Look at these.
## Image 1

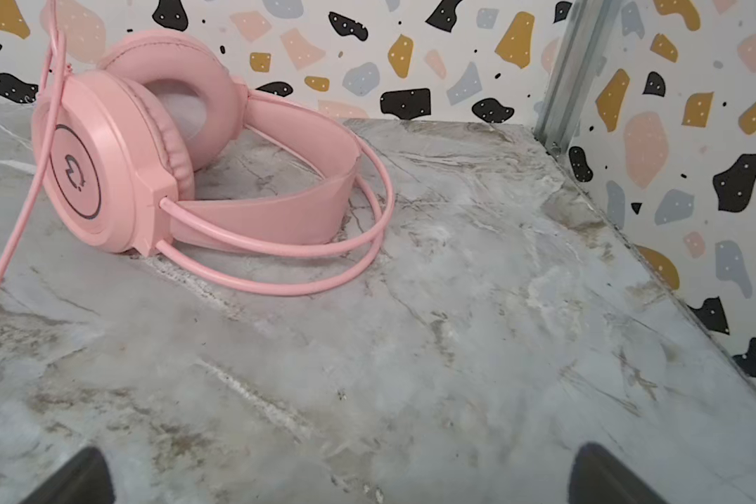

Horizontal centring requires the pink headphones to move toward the right.
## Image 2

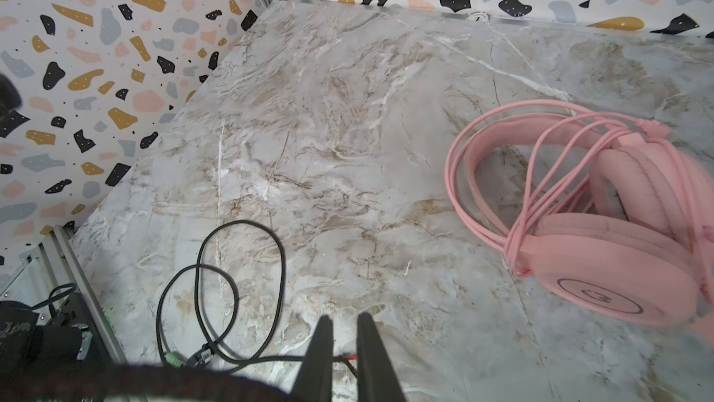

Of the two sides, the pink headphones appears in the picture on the right.
